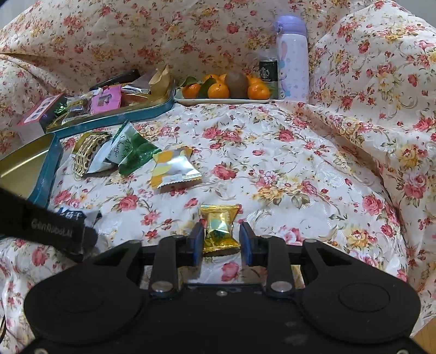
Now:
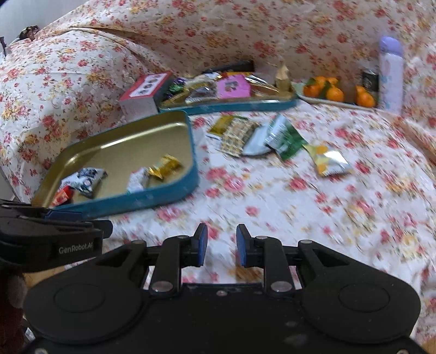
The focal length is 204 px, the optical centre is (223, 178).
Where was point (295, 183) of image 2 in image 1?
[125, 201]
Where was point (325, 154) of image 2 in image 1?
[168, 162]
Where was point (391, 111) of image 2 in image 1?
[291, 99]
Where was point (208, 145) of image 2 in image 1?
[68, 166]
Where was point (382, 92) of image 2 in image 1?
[280, 80]
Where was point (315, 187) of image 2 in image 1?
[147, 204]
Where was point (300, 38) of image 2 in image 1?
[185, 36]
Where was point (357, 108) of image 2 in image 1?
[246, 102]
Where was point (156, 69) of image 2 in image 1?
[54, 91]
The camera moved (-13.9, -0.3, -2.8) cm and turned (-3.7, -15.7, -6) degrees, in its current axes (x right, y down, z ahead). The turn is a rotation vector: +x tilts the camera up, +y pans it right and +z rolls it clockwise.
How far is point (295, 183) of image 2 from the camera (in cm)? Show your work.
Match in image 1: (125, 201)
Lens distortion: too large to triangulate
Depth: about 24.7 cm
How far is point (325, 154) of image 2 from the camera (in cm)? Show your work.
Match in image 1: (168, 162)
Lens distortion: too large to triangulate
Depth: about 25.4 cm
